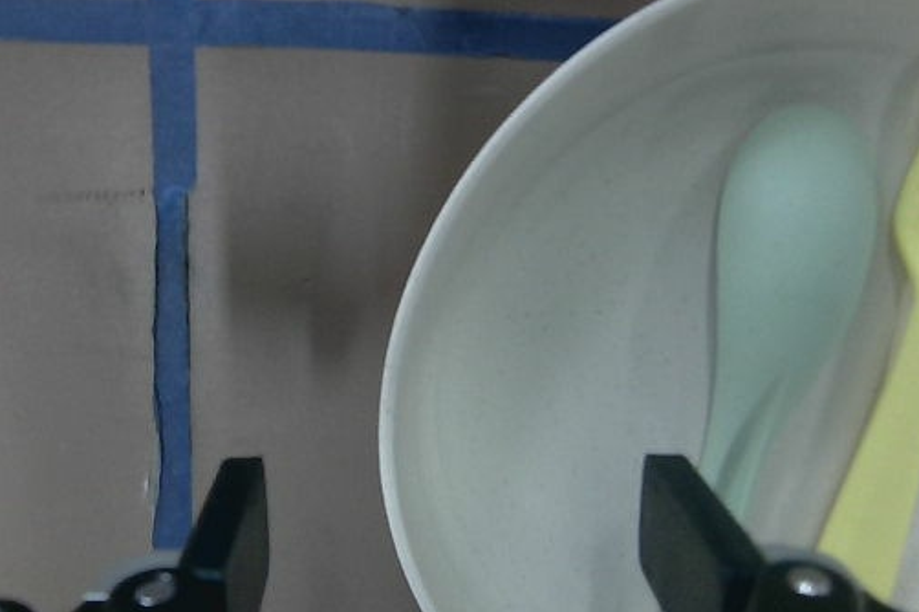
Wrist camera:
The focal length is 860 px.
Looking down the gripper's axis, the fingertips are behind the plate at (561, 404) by 5 centimetres.
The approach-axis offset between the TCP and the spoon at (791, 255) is 3 centimetres.
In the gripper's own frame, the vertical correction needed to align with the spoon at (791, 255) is 4 centimetres up.
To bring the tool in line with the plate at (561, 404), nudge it right.
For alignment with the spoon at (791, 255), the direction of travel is right.
